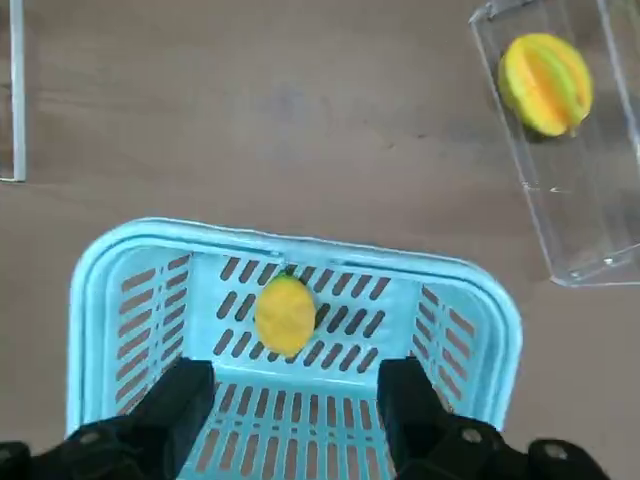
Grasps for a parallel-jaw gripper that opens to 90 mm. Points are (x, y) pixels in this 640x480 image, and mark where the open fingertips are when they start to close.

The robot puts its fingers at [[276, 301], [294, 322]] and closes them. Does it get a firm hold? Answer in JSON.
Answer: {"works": false, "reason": "too_narrow"}

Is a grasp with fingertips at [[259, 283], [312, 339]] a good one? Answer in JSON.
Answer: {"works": true}

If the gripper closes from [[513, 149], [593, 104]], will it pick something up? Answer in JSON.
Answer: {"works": false, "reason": "slips"}

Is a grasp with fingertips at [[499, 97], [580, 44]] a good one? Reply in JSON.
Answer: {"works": true}

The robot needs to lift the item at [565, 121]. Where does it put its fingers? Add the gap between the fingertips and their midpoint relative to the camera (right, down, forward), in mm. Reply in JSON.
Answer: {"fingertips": [[507, 111], [586, 54]], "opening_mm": 90, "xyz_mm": [220, -158, 378]}

